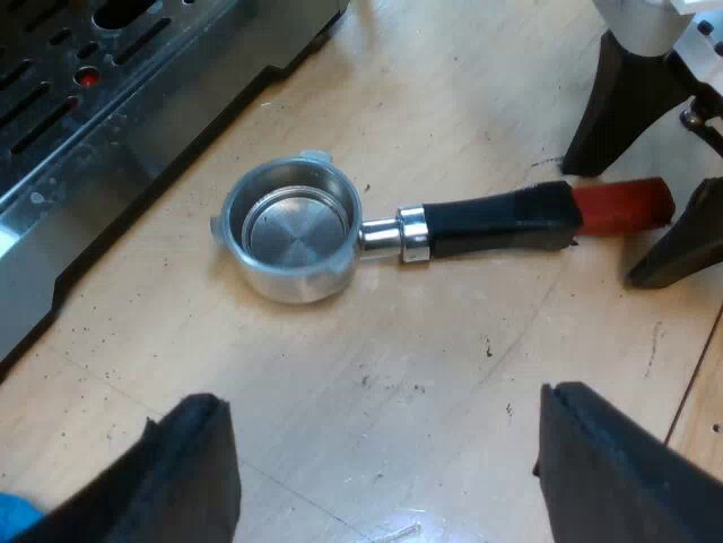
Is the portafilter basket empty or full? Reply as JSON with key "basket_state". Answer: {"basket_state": "empty"}
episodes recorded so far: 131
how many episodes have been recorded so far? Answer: 131 episodes
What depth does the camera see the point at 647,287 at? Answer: About 32.4 cm from the camera.
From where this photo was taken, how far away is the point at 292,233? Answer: Looks like 31.2 cm.
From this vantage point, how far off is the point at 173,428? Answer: It's about 10.1 cm away.
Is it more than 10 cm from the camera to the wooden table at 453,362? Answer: yes
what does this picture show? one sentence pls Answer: A portafilter resting on a wooden surface beside a metal machine with a slotted tray, with dark gripper fingers in the foreground.
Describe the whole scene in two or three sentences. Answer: A metal portafilter with a black handle, red at the end, lies on a worn wooden surface scattered with dark specks. At the upper left is the edge of a metal machine with a slotted tray, and at the upper right are black fingers of another gripper-like device. Two dark gripper fingers show at the bottom of the frame.
